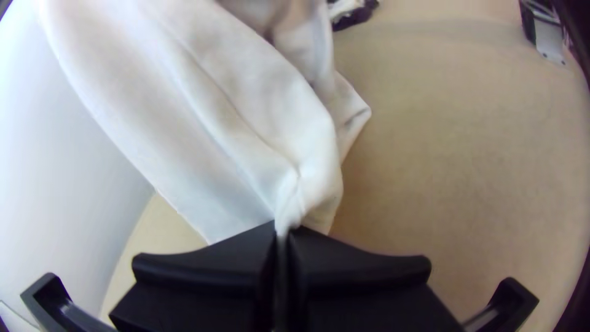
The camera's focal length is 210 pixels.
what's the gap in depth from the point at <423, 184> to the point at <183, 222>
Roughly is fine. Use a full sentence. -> Along the viewing axis, the point at <183, 222> lies beyond the point at <423, 184> by 0.16 m.
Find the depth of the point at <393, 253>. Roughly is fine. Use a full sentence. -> The photo places the point at <393, 253> at a depth of 0.11 m.
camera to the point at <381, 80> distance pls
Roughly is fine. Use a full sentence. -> Along the camera's viewing axis, the point at <381, 80> is 0.20 m out.
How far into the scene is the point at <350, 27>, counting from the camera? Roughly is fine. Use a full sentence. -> The point at <350, 27> has a depth from the camera of 0.34 m.
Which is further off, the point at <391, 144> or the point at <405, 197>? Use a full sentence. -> Comparing the point at <405, 197> and the point at <391, 144>, the more distant object is the point at <391, 144>.
